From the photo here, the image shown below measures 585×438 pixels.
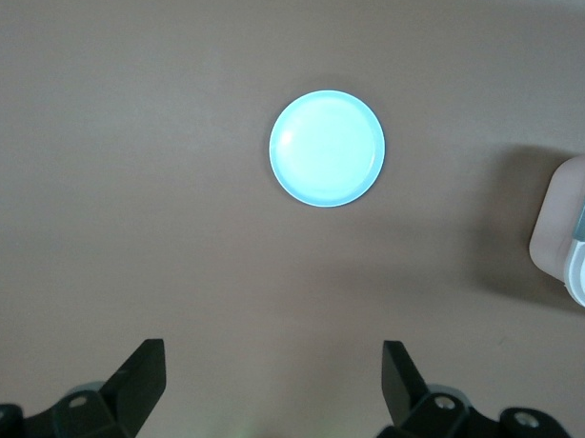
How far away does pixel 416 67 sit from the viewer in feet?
1.93

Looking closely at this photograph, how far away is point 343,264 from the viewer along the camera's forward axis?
2.100 ft

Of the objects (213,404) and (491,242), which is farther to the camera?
(213,404)

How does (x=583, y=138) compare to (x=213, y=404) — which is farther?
(x=213, y=404)

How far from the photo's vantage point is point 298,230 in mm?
636

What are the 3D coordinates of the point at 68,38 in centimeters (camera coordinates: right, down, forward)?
(-36.9, -29.7, 60.8)

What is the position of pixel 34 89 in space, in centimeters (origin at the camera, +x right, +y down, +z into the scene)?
(-43.3, -21.9, 62.2)

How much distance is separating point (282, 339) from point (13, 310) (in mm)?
499

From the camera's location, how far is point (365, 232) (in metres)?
0.63

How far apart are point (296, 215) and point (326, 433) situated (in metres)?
0.42

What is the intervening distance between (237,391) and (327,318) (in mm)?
221

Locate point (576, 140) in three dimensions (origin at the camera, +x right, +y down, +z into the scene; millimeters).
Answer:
(463, -128, 592)

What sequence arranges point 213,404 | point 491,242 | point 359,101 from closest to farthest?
1. point 359,101
2. point 491,242
3. point 213,404

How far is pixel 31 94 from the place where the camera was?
2.046ft

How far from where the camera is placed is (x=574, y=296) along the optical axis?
0.49 m

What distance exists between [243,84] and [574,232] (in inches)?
20.66

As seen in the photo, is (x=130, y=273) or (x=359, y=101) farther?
(x=130, y=273)

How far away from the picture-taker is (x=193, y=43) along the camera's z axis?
600 mm

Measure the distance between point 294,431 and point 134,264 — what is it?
1.415ft

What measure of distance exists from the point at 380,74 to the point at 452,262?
0.34 metres

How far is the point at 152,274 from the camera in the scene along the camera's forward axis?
2.160 feet

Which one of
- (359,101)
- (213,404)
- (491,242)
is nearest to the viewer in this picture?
(359,101)

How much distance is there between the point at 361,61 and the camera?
59.2 centimetres
